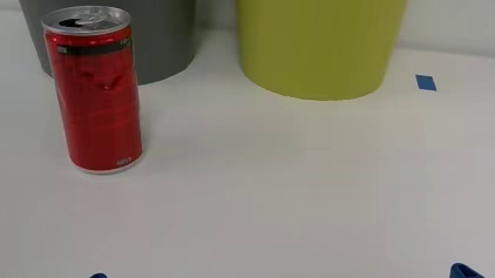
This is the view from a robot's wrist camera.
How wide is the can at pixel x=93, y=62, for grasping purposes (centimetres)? Maybe 4.9 centimetres.
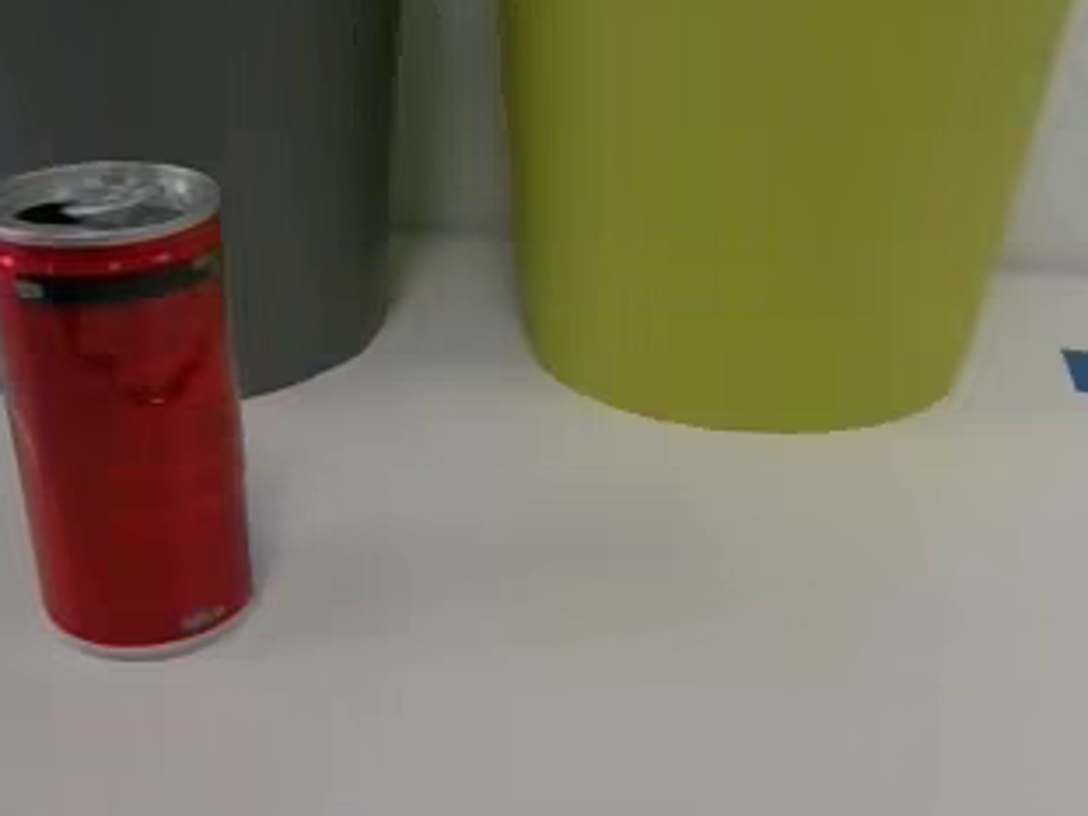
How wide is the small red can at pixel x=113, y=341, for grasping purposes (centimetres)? Maybe 4.8 centimetres.
